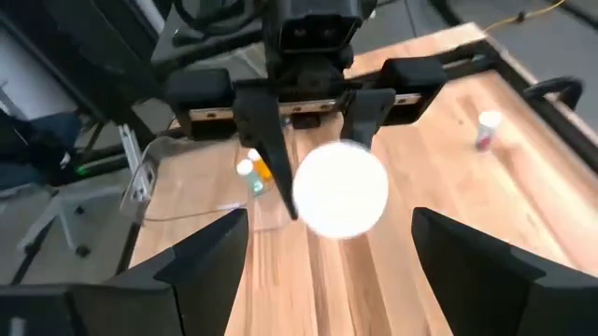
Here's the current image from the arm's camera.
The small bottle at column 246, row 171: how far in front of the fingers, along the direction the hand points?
37.5 cm.
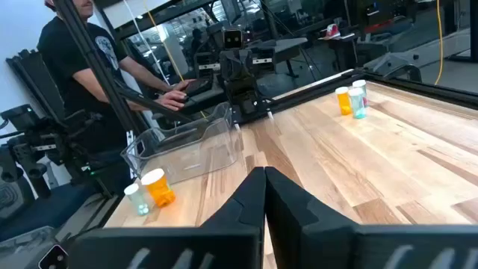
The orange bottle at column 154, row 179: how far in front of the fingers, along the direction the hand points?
29.7 cm.
